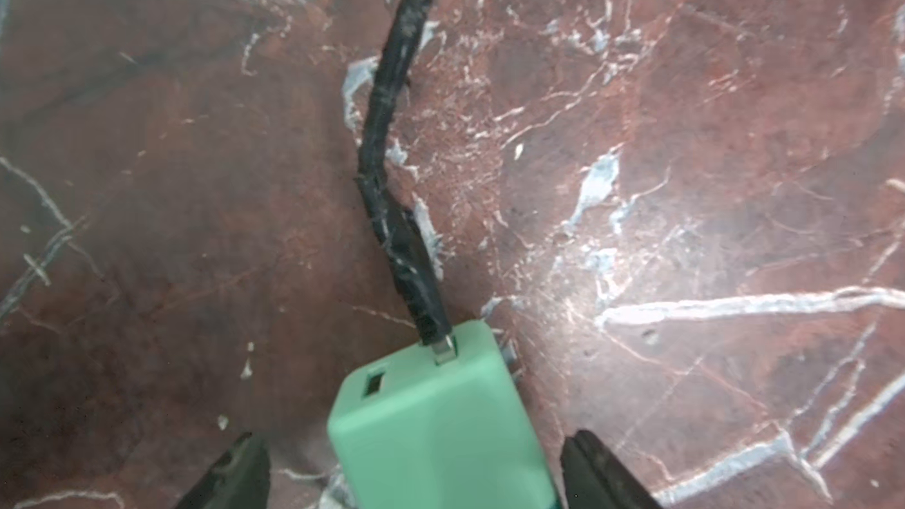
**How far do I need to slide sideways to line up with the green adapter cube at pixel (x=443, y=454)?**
Right: 6mm

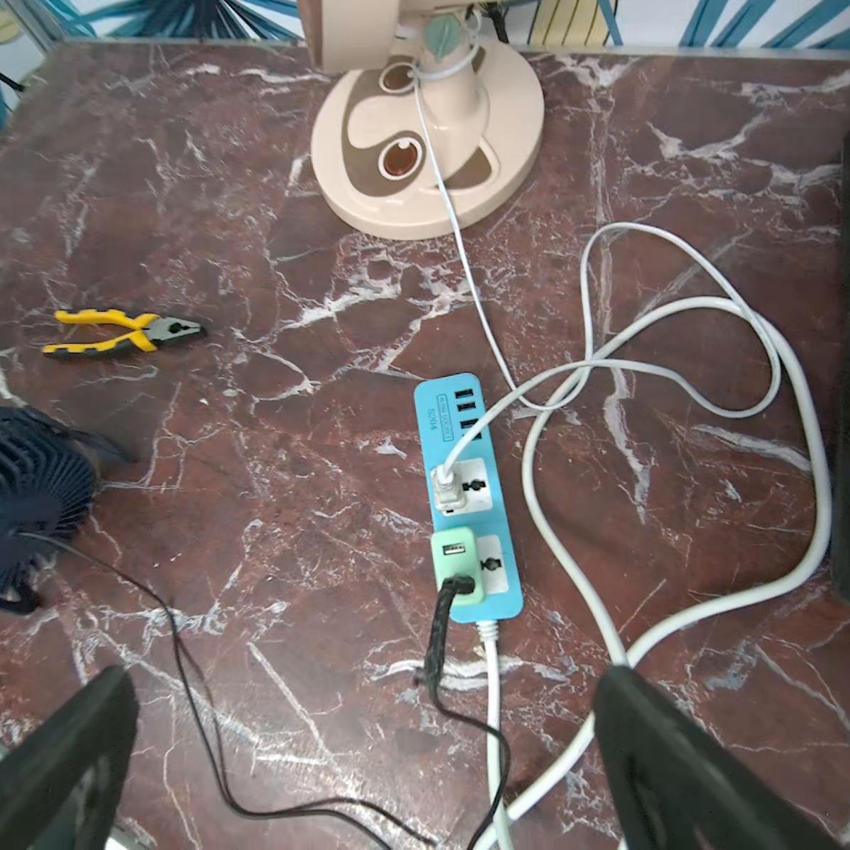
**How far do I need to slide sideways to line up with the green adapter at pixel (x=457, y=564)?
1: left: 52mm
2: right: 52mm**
2

